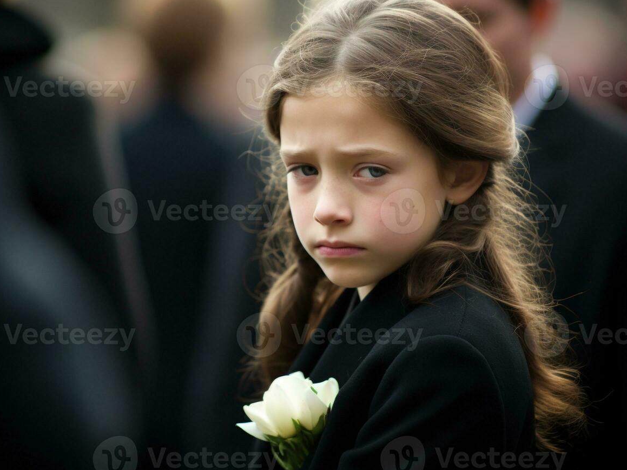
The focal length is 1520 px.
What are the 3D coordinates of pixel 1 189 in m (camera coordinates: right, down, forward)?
(-0.76, -0.11, 3.70)

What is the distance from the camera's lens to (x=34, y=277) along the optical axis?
354cm

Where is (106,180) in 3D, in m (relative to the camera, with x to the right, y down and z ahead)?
(-0.70, -0.19, 5.14)

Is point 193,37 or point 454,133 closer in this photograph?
point 454,133

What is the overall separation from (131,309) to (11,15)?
1470 mm

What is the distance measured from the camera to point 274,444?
11.2 feet

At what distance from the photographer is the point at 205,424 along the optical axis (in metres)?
5.77

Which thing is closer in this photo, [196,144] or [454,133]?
[454,133]

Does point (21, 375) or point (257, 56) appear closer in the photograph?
point (21, 375)

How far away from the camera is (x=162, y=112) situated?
271 inches

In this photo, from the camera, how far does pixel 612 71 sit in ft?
37.6

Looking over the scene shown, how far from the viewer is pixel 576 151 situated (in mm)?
5150

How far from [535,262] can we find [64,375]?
4.95 feet

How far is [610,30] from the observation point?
12951mm

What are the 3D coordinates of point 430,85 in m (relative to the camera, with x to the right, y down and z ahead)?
(0.25, -0.32, 3.25)

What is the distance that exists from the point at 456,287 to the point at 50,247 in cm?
122

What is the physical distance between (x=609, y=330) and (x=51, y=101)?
1.88 meters

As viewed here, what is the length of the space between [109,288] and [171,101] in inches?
75.1

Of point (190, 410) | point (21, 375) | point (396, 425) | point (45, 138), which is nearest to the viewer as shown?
point (396, 425)

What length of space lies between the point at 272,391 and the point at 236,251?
2737 millimetres

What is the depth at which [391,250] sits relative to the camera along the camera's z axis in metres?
3.22

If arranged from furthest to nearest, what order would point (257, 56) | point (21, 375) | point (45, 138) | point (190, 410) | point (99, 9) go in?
1. point (99, 9)
2. point (257, 56)
3. point (190, 410)
4. point (45, 138)
5. point (21, 375)

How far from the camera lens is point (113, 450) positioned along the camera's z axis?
15.1 ft
